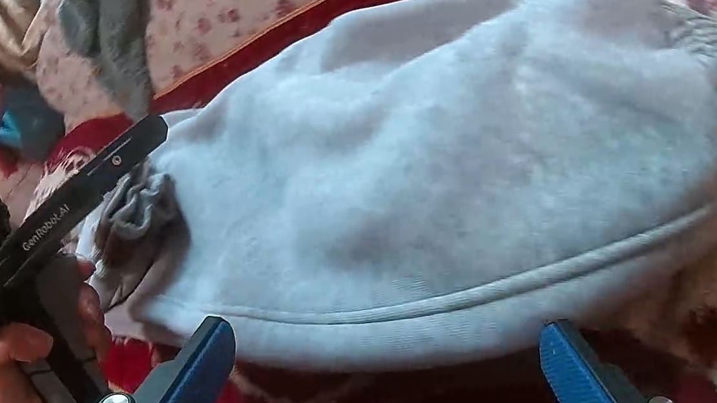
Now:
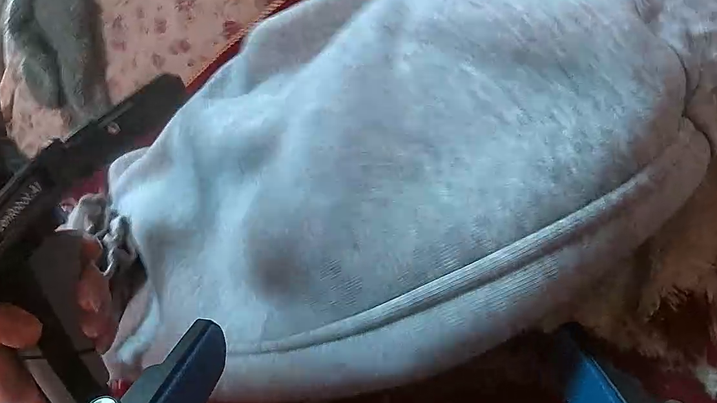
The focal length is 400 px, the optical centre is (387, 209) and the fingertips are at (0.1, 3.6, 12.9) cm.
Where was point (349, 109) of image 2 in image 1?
[466, 113]
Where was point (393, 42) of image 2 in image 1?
[509, 62]
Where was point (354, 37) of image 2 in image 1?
[471, 48]
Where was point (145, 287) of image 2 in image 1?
[182, 246]
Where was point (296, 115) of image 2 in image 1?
[399, 107]
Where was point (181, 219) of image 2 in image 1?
[234, 185]
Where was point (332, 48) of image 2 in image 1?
[445, 54]
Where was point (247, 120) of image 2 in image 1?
[334, 101]
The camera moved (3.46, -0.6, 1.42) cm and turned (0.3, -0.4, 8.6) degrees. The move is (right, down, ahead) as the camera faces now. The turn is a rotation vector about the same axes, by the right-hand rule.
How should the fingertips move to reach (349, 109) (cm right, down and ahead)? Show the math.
Same point in image 1: (466, 113)
Lens distortion: small
With the camera's turn undone = (466, 113) rotated by (-0.3, 0.4, -8.6) degrees = (454, 104)
Disparity in x = 454 - 349 = 105 px
Pixels from centre = 454 - 387 = 67 px
Depth = (focal length × move right - pixels from centre × move ahead) / disparity = (400 × 3.46 - 67 × 1.42) / 105 = (1384 - 95.14) / 105 = 1288.86 / 105 = 12.3 cm
Right of the camera = (x - centre x) × depth / focal length = (349 - 387) × 12.3 / 400 = -1.2 cm
Down from the camera = (y - centre y) × depth / focal length = (109 - 209) × 12.3 / 400 = -3.1 cm
From the fingertips = (right, down, depth) - fingertips = (-1.2, -3.1, 12.3) - (0.1, 3.6, 12.9) = (-1.3, -6.7, -0.6) cm
Would the fingertips close on that exact spot? no
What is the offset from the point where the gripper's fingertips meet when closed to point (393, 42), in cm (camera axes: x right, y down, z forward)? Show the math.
Same point in image 1: (509, 62)
Lens distortion: too large to triangulate
Depth by eye ≈ 11.7 cm
Right of the camera ≈ 0.2 cm
Down from the camera ≈ -5.2 cm
From the fingertips = (right, down, depth) - fingertips = (0.2, -5.2, 11.7) - (0.1, 3.6, 12.9) = (0.1, -8.8, -1.2) cm
Would the fingertips close on that exact spot? no
